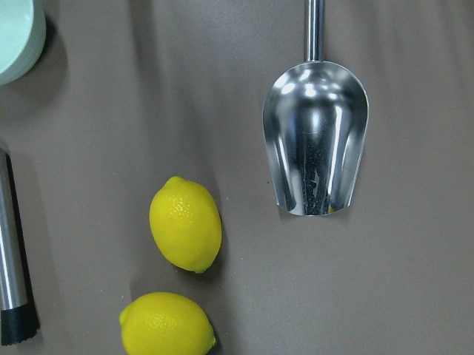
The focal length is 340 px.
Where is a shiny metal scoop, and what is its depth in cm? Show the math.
Location: (316, 103)
Endpoints: (264, 107), (367, 107)
Size in pixels = 367 − 264 = 103 px
Real size ≈ 9.4 cm
Depth = focal length × real size ÷ size in pixels = 340 × 9.4 ÷ 103 = 31.0 cm
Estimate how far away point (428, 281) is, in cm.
33.9
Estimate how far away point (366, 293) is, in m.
0.344
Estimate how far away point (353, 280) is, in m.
0.345
